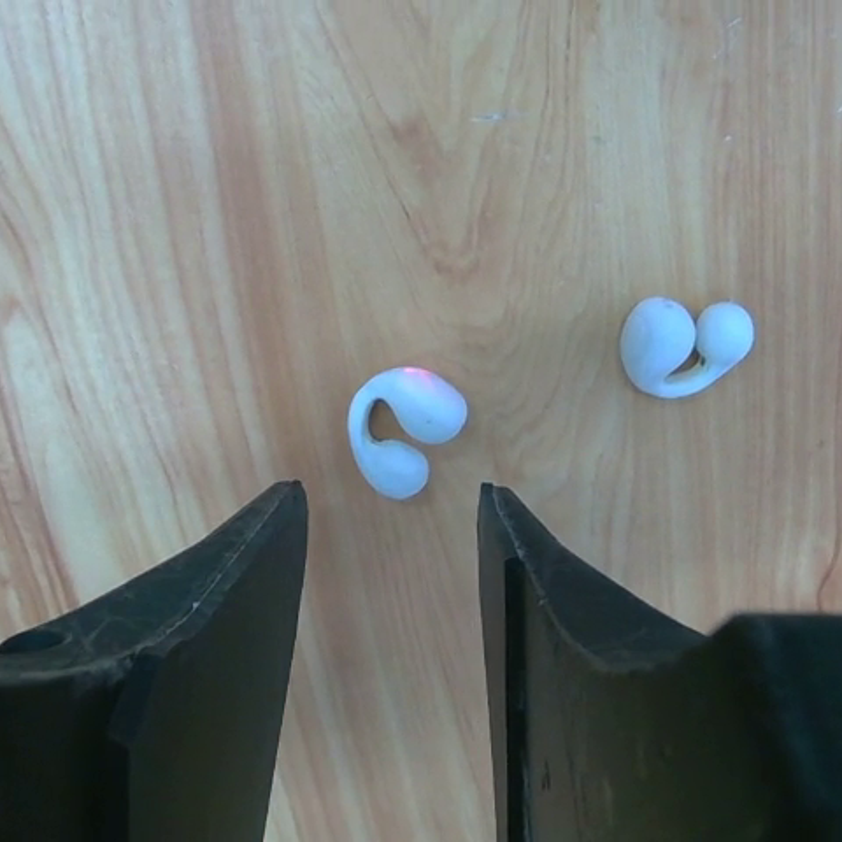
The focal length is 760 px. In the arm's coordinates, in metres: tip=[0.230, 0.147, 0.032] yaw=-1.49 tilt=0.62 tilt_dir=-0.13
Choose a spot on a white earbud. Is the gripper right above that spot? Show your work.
White earbud: pixel (423, 399)
Going straight down, the gripper lands at: (376, 477)
Offset right in the image ≈ 0.011 m
Offset up in the image ≈ 0.018 m
Image right, in the arm's axes = (cos(yaw), sin(yaw)) = (cos(-1.49), sin(-1.49)) = (0.081, -0.997)
Image up, in the arm's axes = (-sin(yaw), cos(yaw)) = (0.997, 0.081)
Move = offset right * image right + offset up * image up = 0.011 * (0.081, -0.997) + 0.018 * (0.997, 0.081) = (0.019, -0.010) m
New position = tip + move = (0.230, 0.147) + (0.019, -0.010) = (0.249, 0.137) m
Length of the move = sqrt(0.019^2 + (-0.010)^2) = 0.021 m
Lined up (within 0.02 m)? 0.021 >= 0.02, so no
